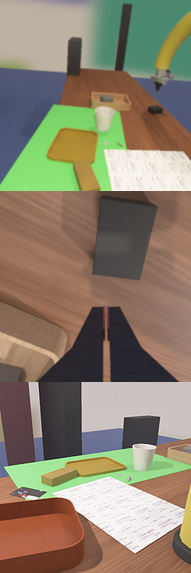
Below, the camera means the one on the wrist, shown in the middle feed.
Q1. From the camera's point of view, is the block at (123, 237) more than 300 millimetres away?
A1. No.

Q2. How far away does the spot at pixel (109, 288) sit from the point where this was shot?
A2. 22.2 centimetres.

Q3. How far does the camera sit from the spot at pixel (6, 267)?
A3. 21.6 centimetres.

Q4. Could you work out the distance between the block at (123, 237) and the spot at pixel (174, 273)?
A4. 8.3 centimetres.

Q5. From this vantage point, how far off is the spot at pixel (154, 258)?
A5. 20.1 centimetres.

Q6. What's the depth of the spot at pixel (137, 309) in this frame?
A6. 23.4 centimetres.

